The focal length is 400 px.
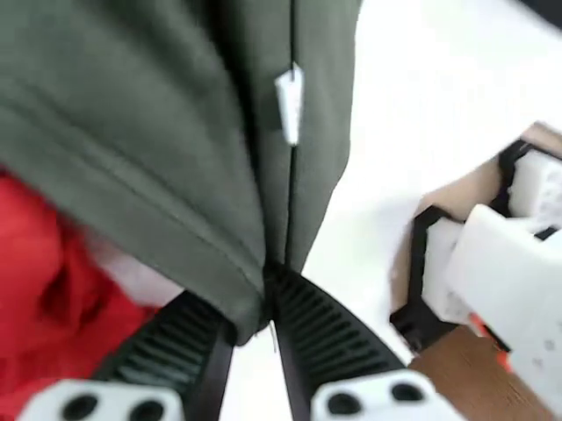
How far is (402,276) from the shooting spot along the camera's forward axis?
22.4 centimetres

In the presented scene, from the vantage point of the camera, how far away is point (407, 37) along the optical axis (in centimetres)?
16.2

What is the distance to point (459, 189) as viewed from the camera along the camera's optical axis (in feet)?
0.678

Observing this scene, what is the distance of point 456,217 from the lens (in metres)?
0.215

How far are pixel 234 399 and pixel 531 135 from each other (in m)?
0.216

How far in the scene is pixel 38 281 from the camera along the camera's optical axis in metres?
0.121

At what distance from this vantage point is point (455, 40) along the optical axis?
168 mm

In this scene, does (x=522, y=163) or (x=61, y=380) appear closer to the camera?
(x=61, y=380)

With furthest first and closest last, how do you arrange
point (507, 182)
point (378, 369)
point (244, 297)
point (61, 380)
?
point (507, 182) → point (61, 380) → point (244, 297) → point (378, 369)

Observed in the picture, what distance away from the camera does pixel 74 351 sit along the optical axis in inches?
5.46

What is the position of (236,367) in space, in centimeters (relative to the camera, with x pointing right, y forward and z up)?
(-2.5, 22.1, -8.7)

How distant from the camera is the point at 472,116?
7.36 inches

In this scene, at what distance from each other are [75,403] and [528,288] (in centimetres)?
15.6

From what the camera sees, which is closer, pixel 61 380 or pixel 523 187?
pixel 61 380

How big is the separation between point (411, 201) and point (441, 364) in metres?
0.116

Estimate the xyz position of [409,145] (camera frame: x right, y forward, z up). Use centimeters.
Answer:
(6.0, 18.5, 3.0)

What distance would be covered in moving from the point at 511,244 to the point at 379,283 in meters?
0.077

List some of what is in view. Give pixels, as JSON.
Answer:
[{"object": "small white tag", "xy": [288, 101]}]
